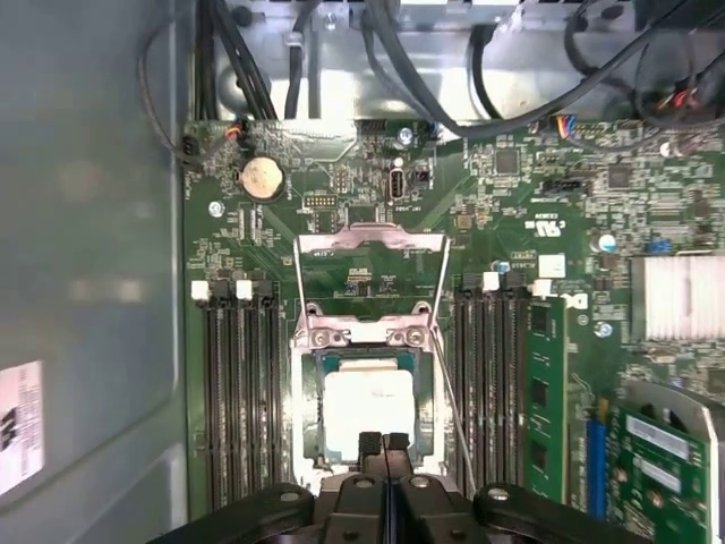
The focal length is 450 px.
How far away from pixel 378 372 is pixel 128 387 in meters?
0.11

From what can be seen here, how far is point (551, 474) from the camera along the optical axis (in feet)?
0.67

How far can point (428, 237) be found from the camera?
221mm

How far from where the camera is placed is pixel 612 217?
23.1cm

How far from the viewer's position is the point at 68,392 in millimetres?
135

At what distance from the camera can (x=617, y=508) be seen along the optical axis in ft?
0.69

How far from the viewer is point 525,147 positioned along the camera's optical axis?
0.23m

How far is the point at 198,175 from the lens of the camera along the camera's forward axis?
0.23m

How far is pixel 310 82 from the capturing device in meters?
0.24

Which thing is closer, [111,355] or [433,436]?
[111,355]

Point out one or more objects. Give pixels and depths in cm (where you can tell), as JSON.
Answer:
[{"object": "thin wire lever", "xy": [454, 407]}, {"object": "cpu cover", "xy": [370, 237], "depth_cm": 22.0}]

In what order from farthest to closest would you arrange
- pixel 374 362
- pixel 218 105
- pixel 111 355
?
pixel 218 105, pixel 374 362, pixel 111 355

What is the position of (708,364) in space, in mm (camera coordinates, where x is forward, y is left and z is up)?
(232, -182, -46)

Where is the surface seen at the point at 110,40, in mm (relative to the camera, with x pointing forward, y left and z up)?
(161, 90, 86)

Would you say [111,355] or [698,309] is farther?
[698,309]

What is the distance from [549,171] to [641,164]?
0.05 metres

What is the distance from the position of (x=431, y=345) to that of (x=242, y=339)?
0.09 meters

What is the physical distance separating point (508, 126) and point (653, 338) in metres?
0.13
